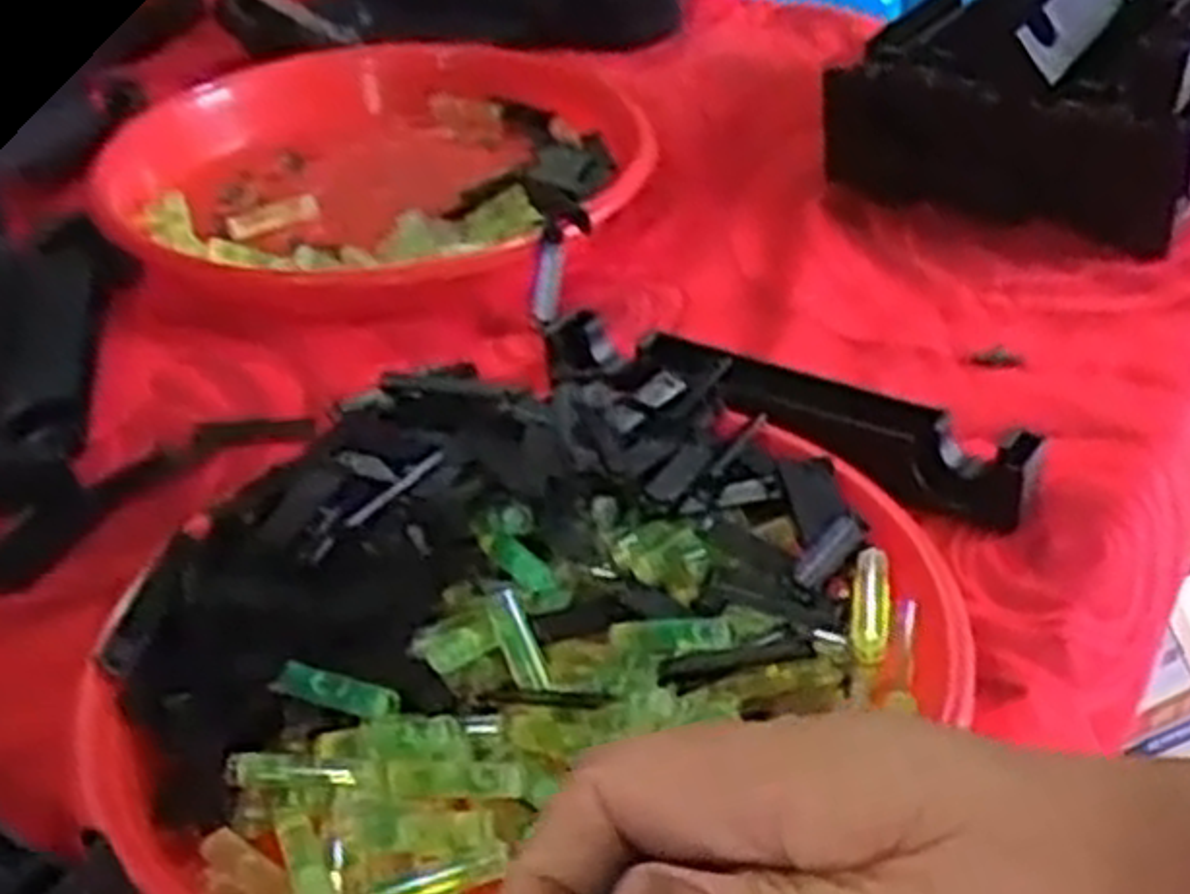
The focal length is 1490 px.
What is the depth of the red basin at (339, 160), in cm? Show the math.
Edge pixels: (107, 235), (634, 103)
Real size ≈ 25.3 cm
Size in pixels = √((634 - 107)² + (235 - 103)²) = 543 px
Distance from the camera = focal length · real size / size in pixels = 1490 · 25.3 / 543 = 69.4 cm
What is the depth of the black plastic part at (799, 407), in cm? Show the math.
Edge pixels: (548, 357), (1033, 487)
Real size ≈ 18.0 cm
Size in pixels = √((1033 - 548)² + (487 - 357)²) = 502 px
Distance from the camera = focal length · real size / size in pixels = 1490 · 18.0 / 502 = 53.4 cm
